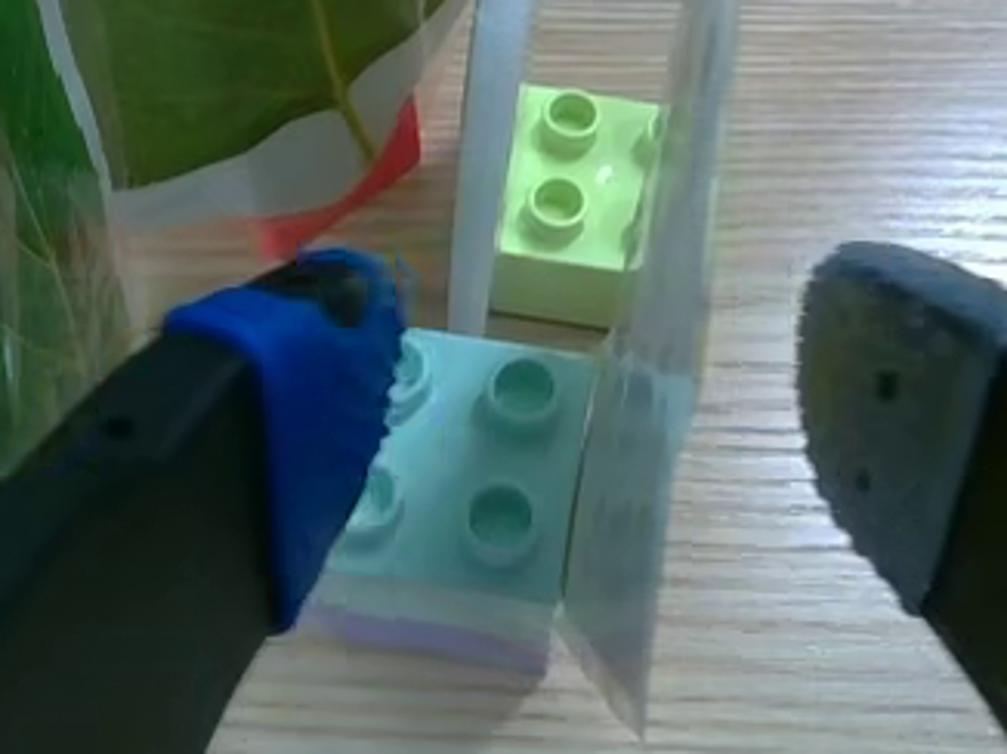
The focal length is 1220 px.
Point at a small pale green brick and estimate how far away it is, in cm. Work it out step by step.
Pixel: (588, 149)
Edges: (556, 319), (594, 93)
Apparent span = sqrt((594 - 556)^2 + (319 - 93)^2) = 229 px
Actual span ≈ 3.6 cm
Depth = focal length * actual span / apparent span = 1220 * 3.6 / 229 = 19.2 cm
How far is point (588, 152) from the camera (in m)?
0.187
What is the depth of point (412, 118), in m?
0.205
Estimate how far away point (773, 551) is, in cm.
17.9
